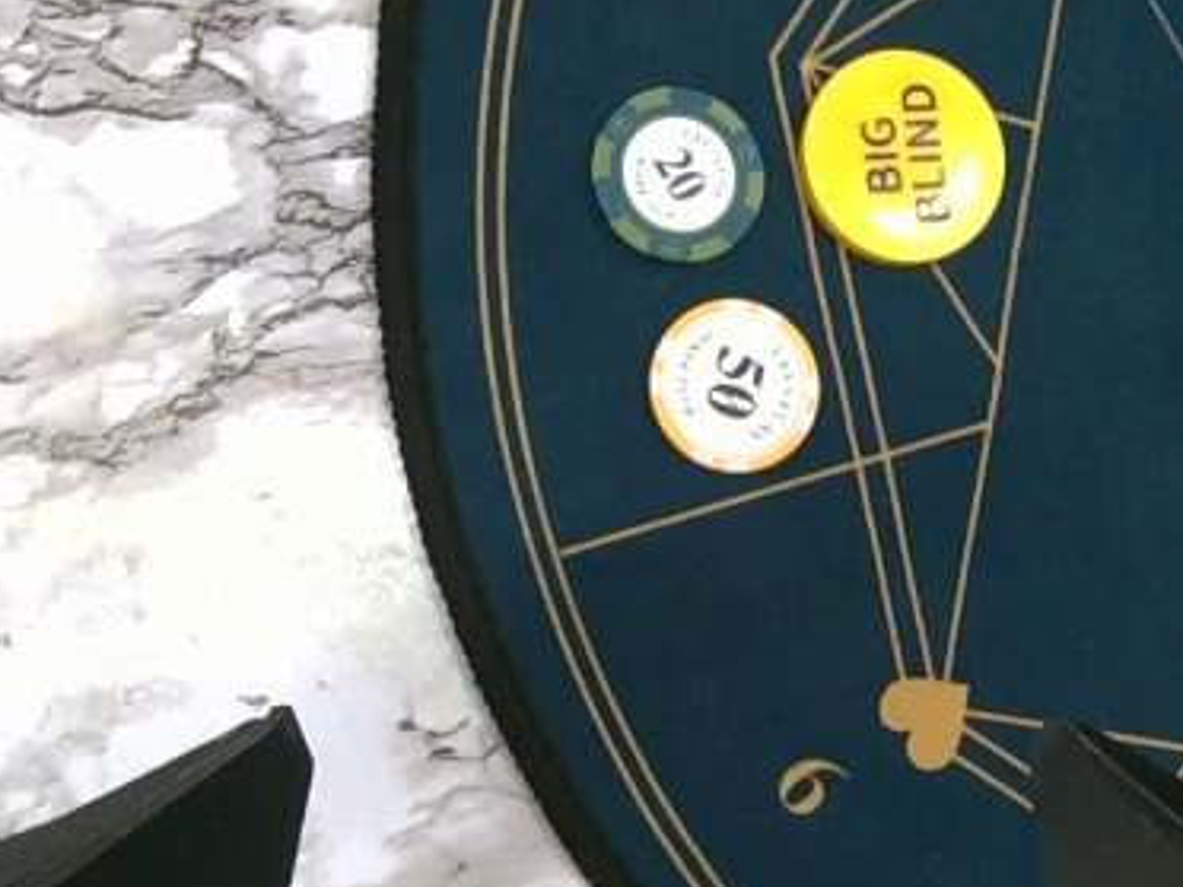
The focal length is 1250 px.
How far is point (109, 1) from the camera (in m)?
0.265
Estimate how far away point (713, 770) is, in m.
0.292
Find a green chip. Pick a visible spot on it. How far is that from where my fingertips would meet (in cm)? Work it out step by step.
Where the fingertips would meet: pixel (666, 751), depth: about 14.9 cm
Green chip: pixel (682, 179), depth: about 28.6 cm
Ahead = object depth - fingertip depth = 28.6 - 14.9 = 13.7 cm
Right of the fingertips: about -0.3 cm
Down from the fingertips: about -11.4 cm
Total distance = sqrt(ahead^2 + right^2 + down^2) = sqrt(13.7^2 + (-0.3)^2 + (-11.4)^2) = 17.8 cm
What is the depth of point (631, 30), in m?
0.284
